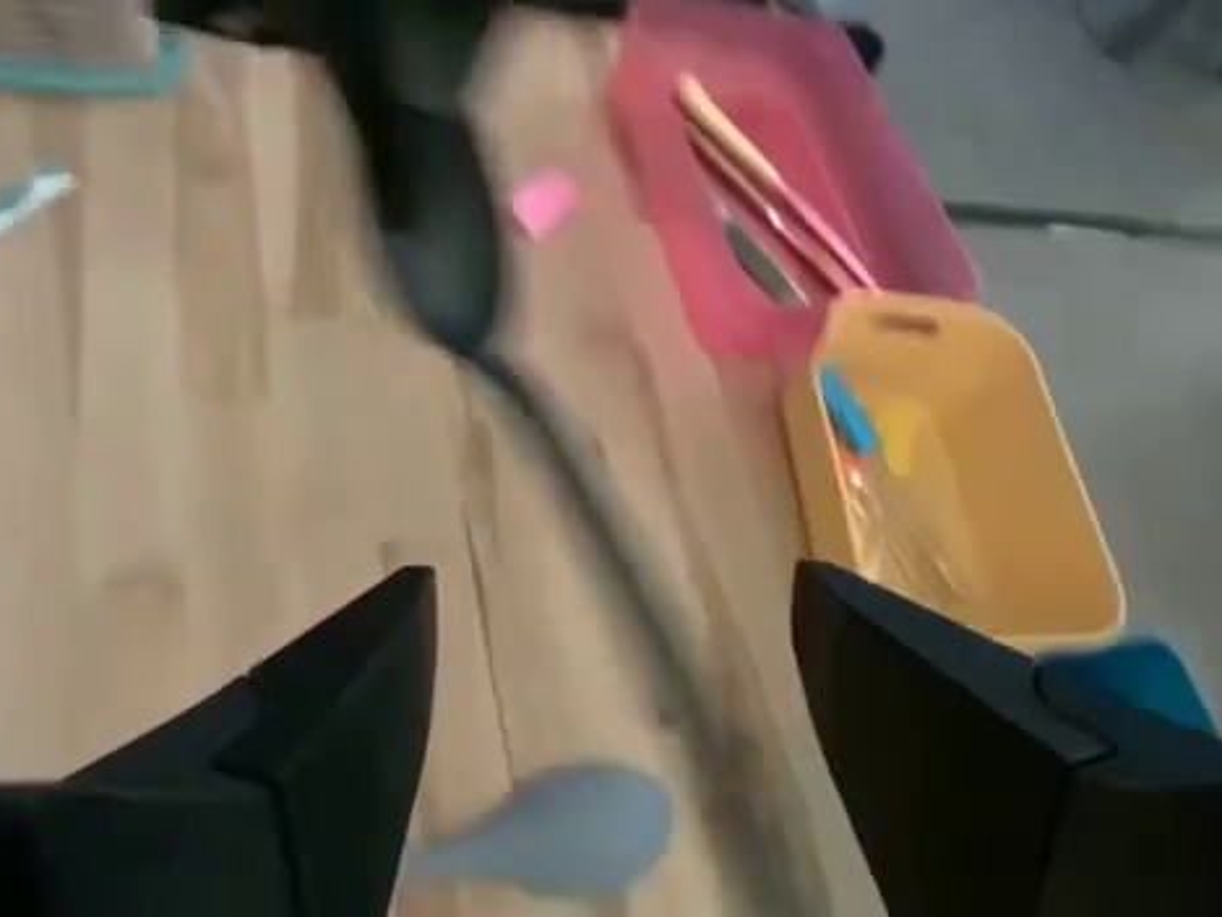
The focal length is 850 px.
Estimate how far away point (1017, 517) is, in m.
0.50
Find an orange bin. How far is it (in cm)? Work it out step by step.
Pixel: (957, 519)
Edge pixels: (809, 533), (1065, 436)
Span in the image = sqrt((1065 - 809)^2 + (533 - 436)^2) = 274 px
Physical span: about 15.9 cm
Depth = focal length * physical span / span in the image = 850 * 15.9 / 274 = 49.3 cm
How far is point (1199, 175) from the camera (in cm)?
274.2
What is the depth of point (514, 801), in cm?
37.9
